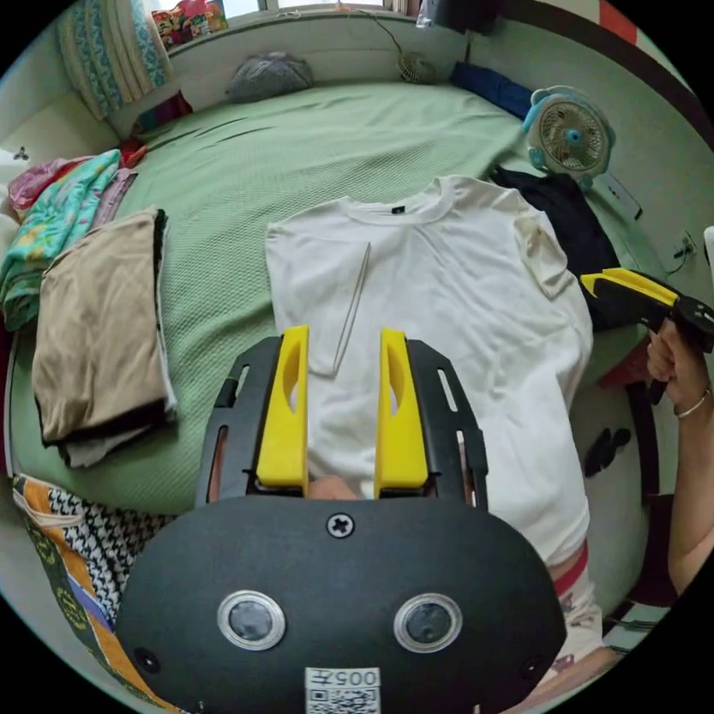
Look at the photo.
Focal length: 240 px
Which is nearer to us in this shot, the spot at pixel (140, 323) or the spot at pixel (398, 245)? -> spot at pixel (140, 323)
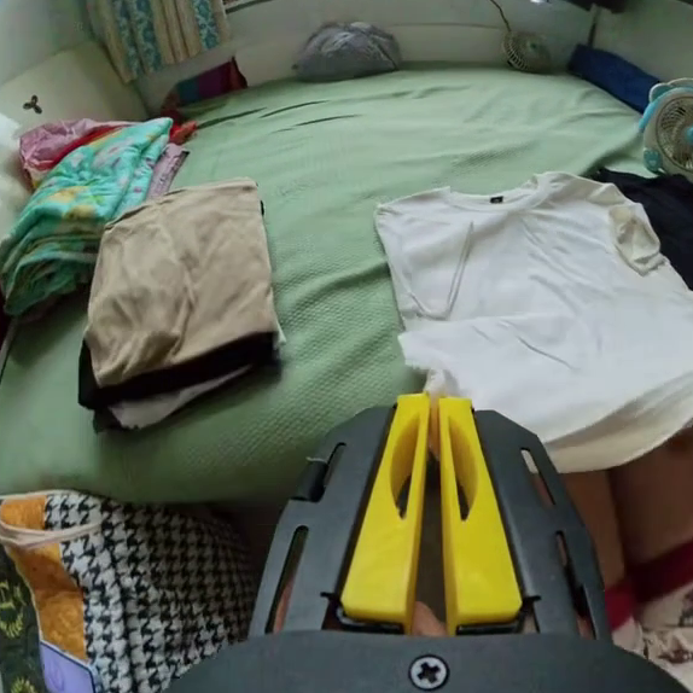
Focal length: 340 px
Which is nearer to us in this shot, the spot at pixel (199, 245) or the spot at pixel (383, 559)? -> spot at pixel (383, 559)
